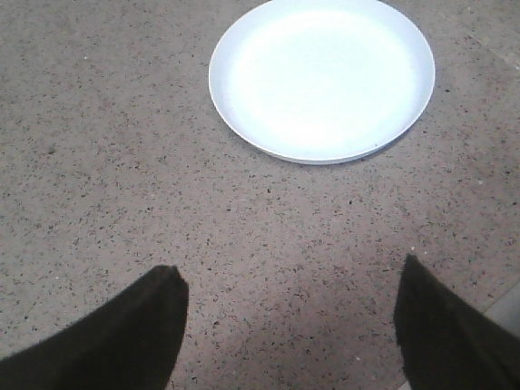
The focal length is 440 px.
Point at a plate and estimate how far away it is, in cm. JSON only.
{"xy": [319, 82], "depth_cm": 37.8}
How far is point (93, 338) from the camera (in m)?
0.077
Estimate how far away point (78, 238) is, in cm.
32.4
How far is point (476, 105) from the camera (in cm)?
36.0
